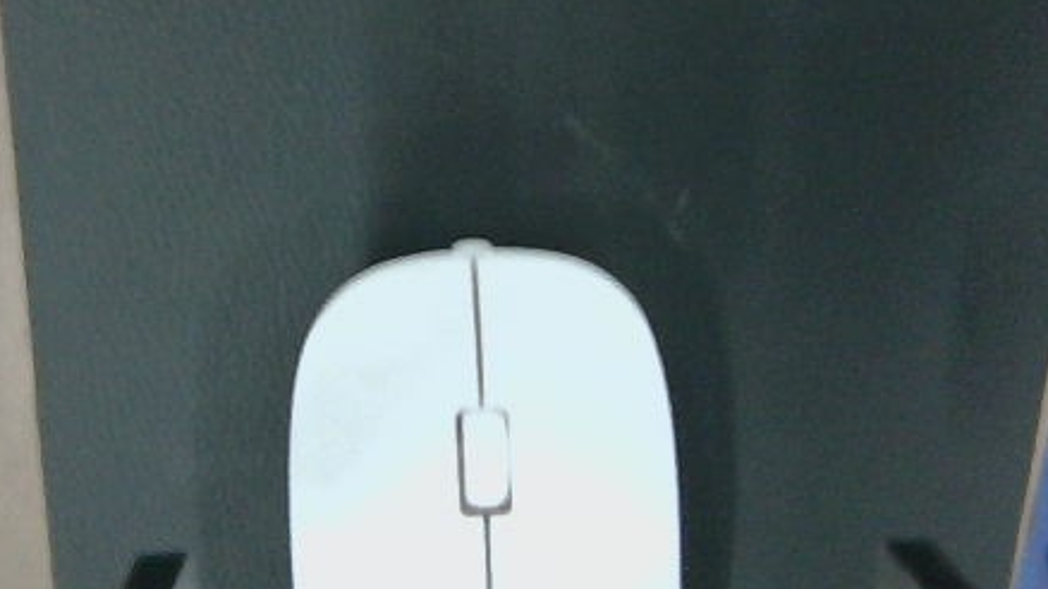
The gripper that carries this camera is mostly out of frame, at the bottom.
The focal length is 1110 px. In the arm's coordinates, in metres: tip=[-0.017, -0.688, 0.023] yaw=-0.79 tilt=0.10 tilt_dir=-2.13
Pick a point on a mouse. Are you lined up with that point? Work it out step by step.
Mouse: at (484, 480)
Spot straight below the gripper: (526, 568)
Error right in the image ≈ -0.006 m
Error up in the image ≈ 0.014 m
Image right, in the arm's axes = (cos(yaw), sin(yaw)) = (cos(-0.79), sin(-0.79)) = (0.704, -0.710)
Image up, in the arm's axes = (-sin(yaw), cos(yaw)) = (0.710, 0.704)
Move = error right × image right + error up × image up = -0.006 × (0.704, -0.710) + 0.014 × (0.710, 0.704) = (0.006, 0.014) m
Goal = tip + move = (-0.017, -0.688) + (0.006, 0.014) = (-0.011, -0.674) m
Length of the move = √(0.006² + 0.014²) = 0.015 m
Lined up (within 0.02 m)? 0.015 < 0.02, so yes
